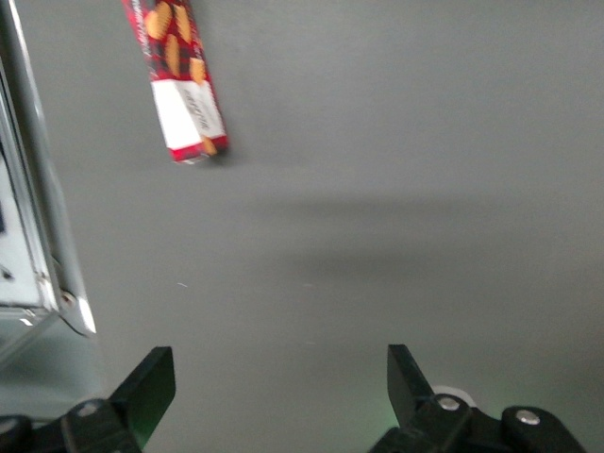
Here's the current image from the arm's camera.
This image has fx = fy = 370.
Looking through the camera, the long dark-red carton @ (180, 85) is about 43.0 centimeters away.
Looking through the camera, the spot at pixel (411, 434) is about 8.5 centimeters away.
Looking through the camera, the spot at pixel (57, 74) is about 50.9 centimeters away.
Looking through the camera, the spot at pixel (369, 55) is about 48.1 centimeters away.
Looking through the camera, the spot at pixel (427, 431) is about 8.9 centimeters away.
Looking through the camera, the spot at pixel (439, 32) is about 46.8 centimeters away.
